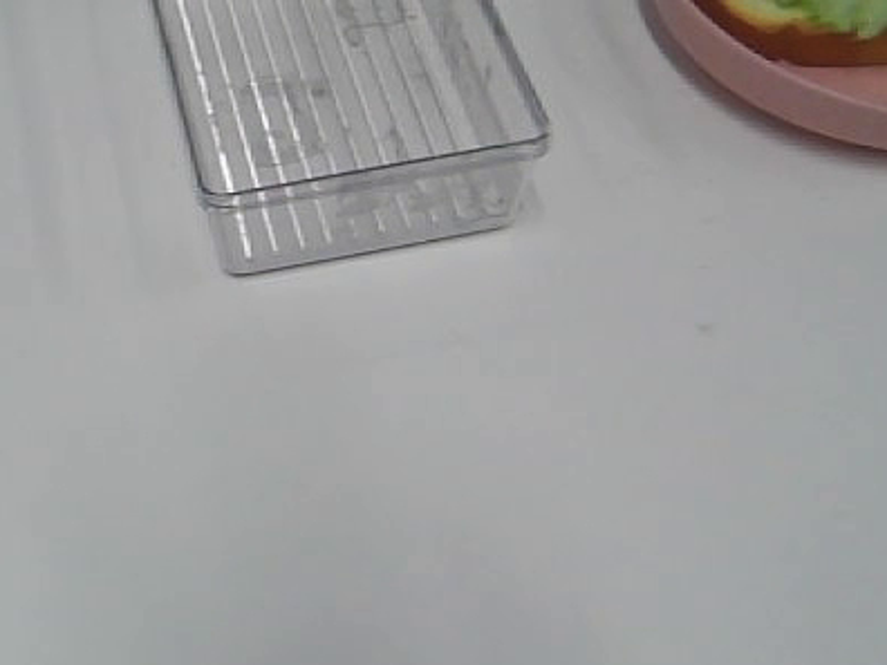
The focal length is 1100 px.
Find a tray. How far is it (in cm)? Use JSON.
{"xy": [352, 124], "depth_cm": 47.6}
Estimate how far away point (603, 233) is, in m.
0.45
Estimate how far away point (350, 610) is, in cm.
36.7
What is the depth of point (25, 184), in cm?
46.0
